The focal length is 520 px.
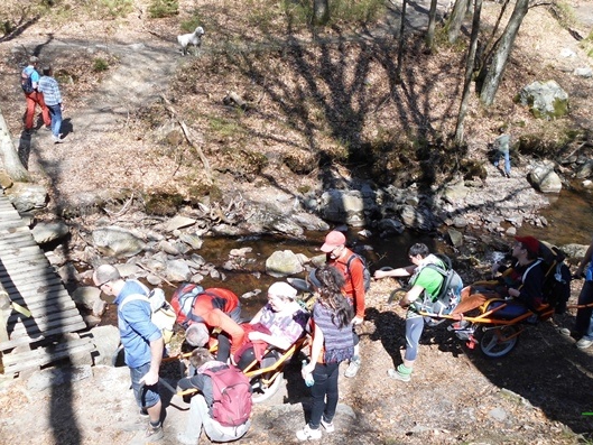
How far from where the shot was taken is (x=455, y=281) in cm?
624

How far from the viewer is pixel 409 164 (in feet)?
50.5

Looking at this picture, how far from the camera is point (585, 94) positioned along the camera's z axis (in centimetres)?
2051

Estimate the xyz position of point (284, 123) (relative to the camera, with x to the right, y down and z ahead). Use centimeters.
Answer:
(-39, -312, 1646)

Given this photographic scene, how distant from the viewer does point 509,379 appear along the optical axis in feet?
21.1

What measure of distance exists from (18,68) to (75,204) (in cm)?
711

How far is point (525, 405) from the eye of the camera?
19.1 ft

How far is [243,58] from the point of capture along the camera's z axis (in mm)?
18743

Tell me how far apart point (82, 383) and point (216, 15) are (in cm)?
1858

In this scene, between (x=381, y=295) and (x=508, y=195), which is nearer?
(x=381, y=295)

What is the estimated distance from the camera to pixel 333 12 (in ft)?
73.4

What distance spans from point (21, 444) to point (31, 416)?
1.38 ft

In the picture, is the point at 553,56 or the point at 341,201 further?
the point at 553,56

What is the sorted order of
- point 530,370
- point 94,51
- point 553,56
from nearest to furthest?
1. point 530,370
2. point 94,51
3. point 553,56

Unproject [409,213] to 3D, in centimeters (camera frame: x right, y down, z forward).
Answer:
(294, -23, 1346)

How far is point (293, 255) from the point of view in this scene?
37.2 feet

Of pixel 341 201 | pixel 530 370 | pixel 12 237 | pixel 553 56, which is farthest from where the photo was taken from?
pixel 553 56

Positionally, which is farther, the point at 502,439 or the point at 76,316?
the point at 76,316

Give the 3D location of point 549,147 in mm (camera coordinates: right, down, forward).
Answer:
(8589, -2547, 17524)

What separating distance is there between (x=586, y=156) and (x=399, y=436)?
1552 centimetres

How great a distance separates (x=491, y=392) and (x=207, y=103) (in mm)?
13014

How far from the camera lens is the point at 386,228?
43.2 ft

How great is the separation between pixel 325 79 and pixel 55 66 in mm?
8975
